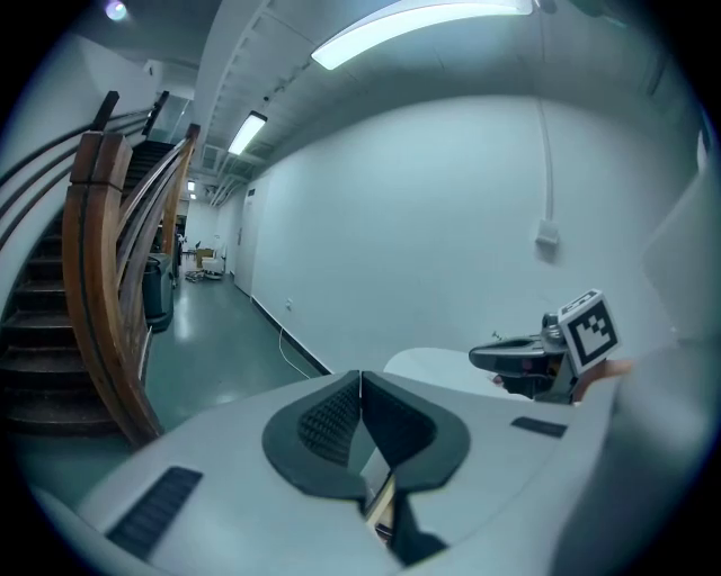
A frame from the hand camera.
What's the camera's distance to pixel (269, 304) in feet? No need to be exact. Reply in plain English. From where the picture was taken, pixel (269, 304) is about 7 feet away.
Camera-wise, pixel (389, 213) or pixel (304, 252), which is closer? Reply in plain English. Out of pixel (389, 213) and pixel (304, 252), closest to the camera is pixel (389, 213).
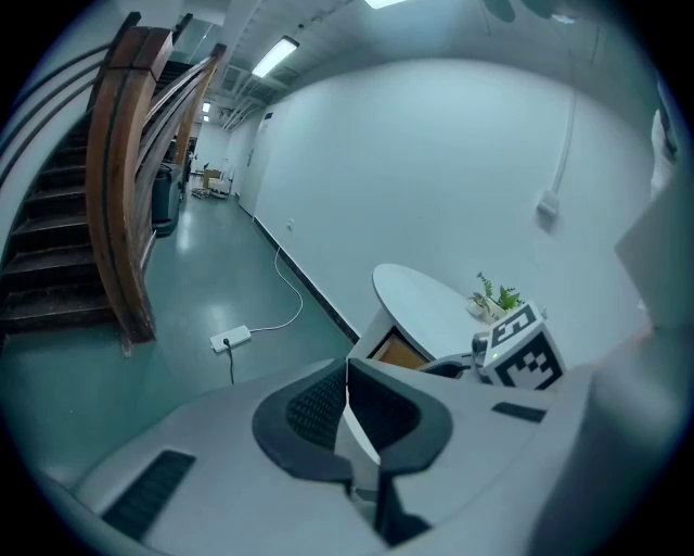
What's the camera's distance to pixel (245, 203) in feet? No need to be exact. Reply in plain English. From where the picture was taken, pixel (245, 203) is about 9 feet away.
Camera-wise, pixel (291, 328) or pixel (226, 376), which is closer? Reply in plain English. Out of pixel (291, 328) and pixel (226, 376), closest to the camera is pixel (226, 376).
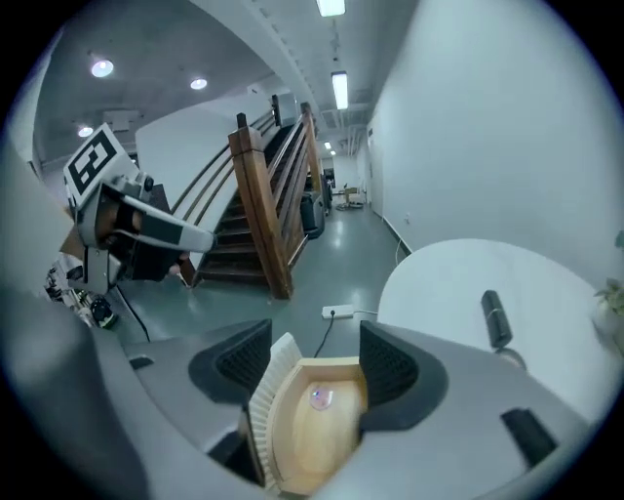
What's the camera's distance to pixel (284, 260) in feet? No need to be exact. Reply in plain English. From where the picture was taken, pixel (284, 260) is about 4 feet away.
Camera-wise, pixel (335, 361) or pixel (343, 263), which is closer? Reply in plain English. Out of pixel (335, 361) and pixel (343, 263), closest to the camera is pixel (335, 361).
